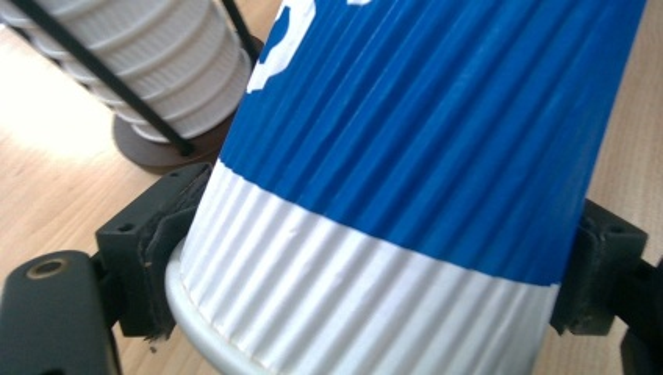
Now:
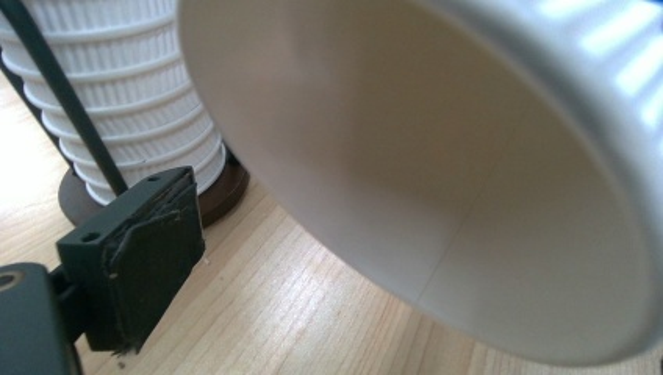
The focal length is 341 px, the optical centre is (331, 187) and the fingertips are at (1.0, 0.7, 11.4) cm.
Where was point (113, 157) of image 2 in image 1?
[136, 91]
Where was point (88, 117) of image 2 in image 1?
[95, 56]
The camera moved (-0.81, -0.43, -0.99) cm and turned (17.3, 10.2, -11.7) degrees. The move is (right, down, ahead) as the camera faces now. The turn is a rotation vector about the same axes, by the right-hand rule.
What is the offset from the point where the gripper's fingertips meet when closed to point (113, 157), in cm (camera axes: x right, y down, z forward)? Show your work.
Same point in image 1: (136, 91)
Lens distortion: small
Without the rotation = (136, 91) rotated by (-17.3, -10.2, 11.7) degrees = (76, 145)
Parallax in x = 76 - 113 = -37 px
Pixels from centre = 76 - 331 = -255 px
Depth = (focal length * move right - pixels from centre * move ahead) / parallax = (341 * (-0.81) - (-255) * (-0.99)) / (-37) = (-276.21 - 252.45) / (-37) = -528.66 / (-37) = 14.3 cm
Right of the camera = (x - centre x) * depth / focal length = (113 - 331) * 14.3 / 341 = -9.1 cm
Down from the camera = (y - centre y) * depth / focal length = (157 - 187) * 14.3 / 341 = -1.3 cm
Offset = (right, down, depth) - fingertips = (-9.1, -1.3, 14.3) - (1.0, 0.7, 11.4) = (-10.1, -2.0, 2.9) cm
Would closing now pinch that exact spot? no
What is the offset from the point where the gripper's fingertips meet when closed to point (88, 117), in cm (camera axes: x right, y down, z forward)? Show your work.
Same point in image 1: (95, 56)
Lens distortion: small
Without the rotation = (95, 56) rotated by (-17.3, -10.2, 11.7) degrees = (45, 102)
Parallax in x = 45 - 88 = -43 px
Pixels from centre = 45 - 331 = -286 px
Depth = (focal length * move right - pixels from centre * move ahead) / parallax = (341 * (-0.81) - (-286) * (-0.99)) / (-43) = (-276.21 - 283.14) / (-43) = -559.35 / (-43) = 13.0 cm
Right of the camera = (x - centre x) * depth / focal length = (88 - 331) * 13.0 / 341 = -9.3 cm
Down from the camera = (y - centre y) * depth / focal length = (117 - 187) * 13.0 / 341 = -2.7 cm
Offset = (right, down, depth) - fingertips = (-9.3, -2.7, 13.0) - (1.0, 0.7, 11.4) = (-10.3, -3.4, 1.6) cm
Would closing now pinch that exact spot? no
